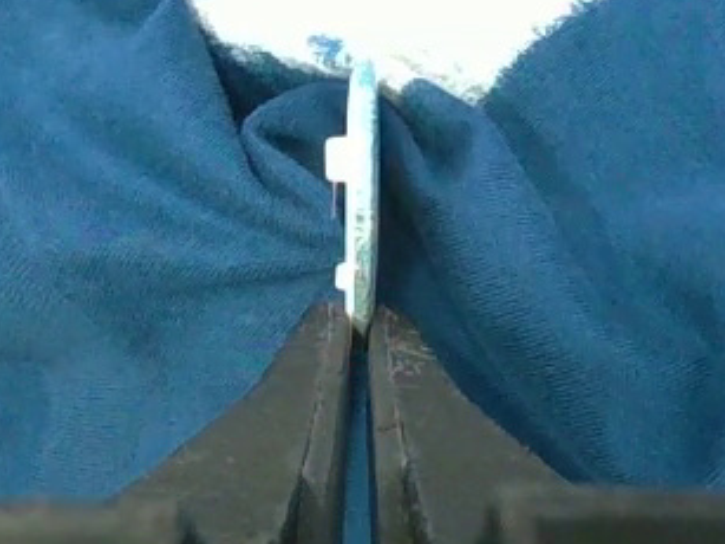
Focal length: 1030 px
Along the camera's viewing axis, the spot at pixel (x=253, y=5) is 18 centimetres out.
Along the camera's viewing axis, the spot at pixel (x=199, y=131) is 16 centimetres out.
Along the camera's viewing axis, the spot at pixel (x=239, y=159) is 16 centimetres out.
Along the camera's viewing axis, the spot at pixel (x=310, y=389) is 11 centimetres out.
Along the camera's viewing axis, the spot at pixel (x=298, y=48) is 17 centimetres out.
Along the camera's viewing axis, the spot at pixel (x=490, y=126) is 15 centimetres out.
